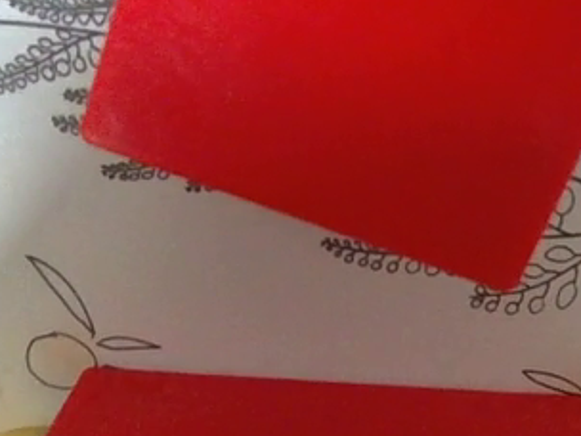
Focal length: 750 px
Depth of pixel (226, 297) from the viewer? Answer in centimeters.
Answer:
approximately 8.8 cm
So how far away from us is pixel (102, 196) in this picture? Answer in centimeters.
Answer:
approximately 8.5 cm
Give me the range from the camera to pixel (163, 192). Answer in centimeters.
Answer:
approximately 8.4 cm
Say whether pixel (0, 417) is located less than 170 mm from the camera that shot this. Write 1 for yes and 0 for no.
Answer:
1
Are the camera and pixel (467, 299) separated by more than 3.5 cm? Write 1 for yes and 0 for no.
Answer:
1
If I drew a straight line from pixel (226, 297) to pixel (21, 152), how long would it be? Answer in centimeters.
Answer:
approximately 2.8 cm
